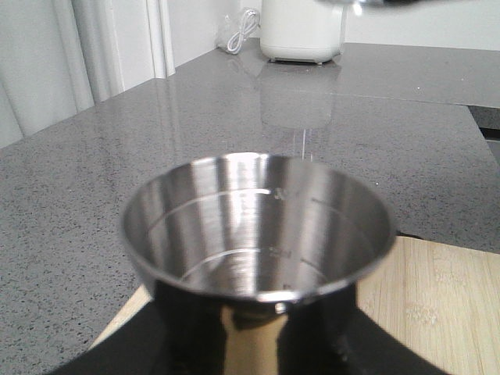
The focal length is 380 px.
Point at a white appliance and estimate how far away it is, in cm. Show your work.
Position in the image: (301, 30)
Edge pixels: (261, 28), (340, 32)
Size in pixels = √((340 - 261)² + (32 - 28)²) = 79 px
Real size ≈ 20.0 cm
Distance = focal length · real size / size in pixels = 380 · 20.0 / 79 = 96.2 cm
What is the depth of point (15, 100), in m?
0.56
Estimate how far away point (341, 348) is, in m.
0.07
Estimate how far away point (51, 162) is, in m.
0.49
